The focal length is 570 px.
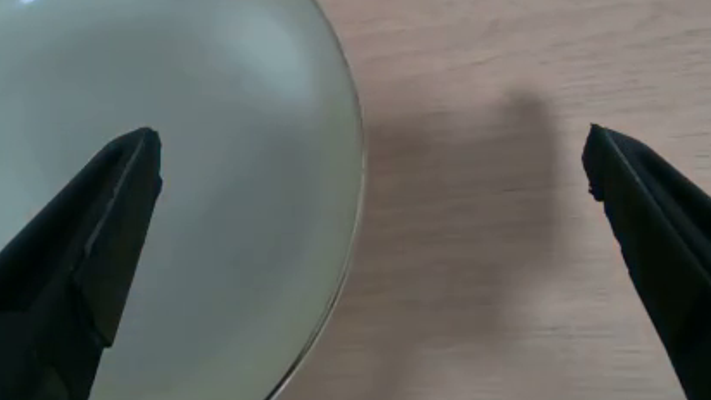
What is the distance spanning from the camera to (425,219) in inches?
5.25

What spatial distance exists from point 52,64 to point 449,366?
5.05 inches

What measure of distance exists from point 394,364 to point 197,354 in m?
0.046

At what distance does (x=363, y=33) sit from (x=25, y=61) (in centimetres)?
9.3

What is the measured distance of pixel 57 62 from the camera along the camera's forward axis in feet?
0.488

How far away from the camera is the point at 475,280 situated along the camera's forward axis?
5.12 inches

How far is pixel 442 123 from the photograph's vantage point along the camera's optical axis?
137mm

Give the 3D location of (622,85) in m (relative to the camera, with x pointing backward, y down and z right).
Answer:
(-0.135, -0.028, 0.064)

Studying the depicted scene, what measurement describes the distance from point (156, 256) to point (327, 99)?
0.057 meters

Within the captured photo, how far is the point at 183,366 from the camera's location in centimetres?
13.4

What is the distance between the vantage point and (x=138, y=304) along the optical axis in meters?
0.139

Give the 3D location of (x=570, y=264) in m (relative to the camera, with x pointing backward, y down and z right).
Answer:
(-0.129, 0.014, 0.048)

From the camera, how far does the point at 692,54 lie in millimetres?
135

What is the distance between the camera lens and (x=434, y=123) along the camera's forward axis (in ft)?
0.451

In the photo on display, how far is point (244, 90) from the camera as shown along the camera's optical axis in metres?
0.143

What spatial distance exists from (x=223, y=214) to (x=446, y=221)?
53mm

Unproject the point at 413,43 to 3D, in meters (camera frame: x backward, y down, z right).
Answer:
(-0.142, -0.040, 0.015)

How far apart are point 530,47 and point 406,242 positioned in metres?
0.057
